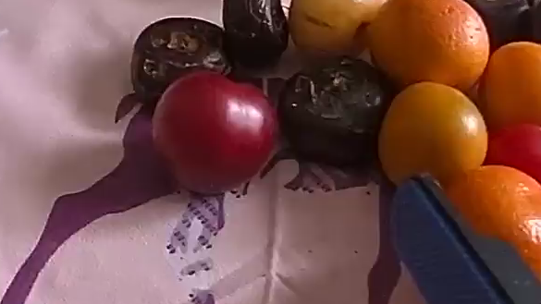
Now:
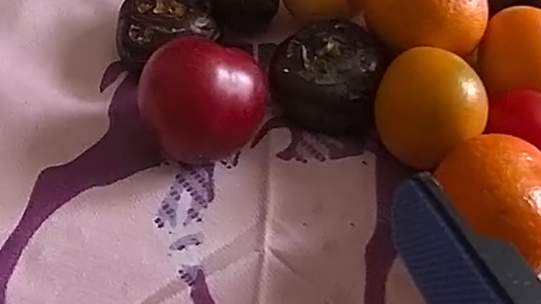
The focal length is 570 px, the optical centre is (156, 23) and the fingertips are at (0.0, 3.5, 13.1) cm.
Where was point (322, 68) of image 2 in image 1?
[328, 103]
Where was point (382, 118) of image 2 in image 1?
[385, 150]
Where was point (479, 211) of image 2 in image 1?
[477, 226]
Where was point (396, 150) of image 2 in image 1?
[398, 180]
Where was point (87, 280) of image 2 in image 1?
[100, 302]
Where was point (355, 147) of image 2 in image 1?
[359, 178]
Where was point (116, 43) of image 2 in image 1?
[131, 77]
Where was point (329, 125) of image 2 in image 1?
[335, 157]
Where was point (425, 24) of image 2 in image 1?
[428, 60]
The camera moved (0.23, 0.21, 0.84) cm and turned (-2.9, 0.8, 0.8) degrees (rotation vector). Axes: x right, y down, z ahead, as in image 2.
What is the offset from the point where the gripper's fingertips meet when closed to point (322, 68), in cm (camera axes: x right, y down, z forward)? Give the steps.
In image 1: (328, 103)
Lens distortion: small
With the camera's turn undone = (328, 103) rotated by (2.9, -0.8, -0.8) degrees = (319, 71)
Disparity in x = 319 - 322 = -3 px, too small to triangulate
Depth by eye ≈ 18.1 cm
Right of the camera = (x - centre x) * depth / focal length = (322 - 156) * 18.1 / 570 = 5.3 cm
Down from the camera = (y - centre y) * depth / focal length = (68 - 23) * 18.1 / 570 = 1.4 cm
From the fingertips = (right, down, depth) - fingertips = (5.3, 1.4, 18.1) - (0.0, 3.5, 13.1) = (5.3, -2.1, 5.0) cm
Would the fingertips close on that exact spot? no
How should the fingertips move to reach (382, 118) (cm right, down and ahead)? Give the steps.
In image 1: (385, 150)
Lens distortion: too large to triangulate
Depth by eye ≈ 16.7 cm
Right of the camera ≈ 7.1 cm
Down from the camera ≈ 3.0 cm
From the fingertips = (right, down, depth) - fingertips = (7.1, 3.0, 16.7) - (0.0, 3.5, 13.1) = (7.1, -0.5, 3.6) cm
Would the fingertips close on that exact spot? no
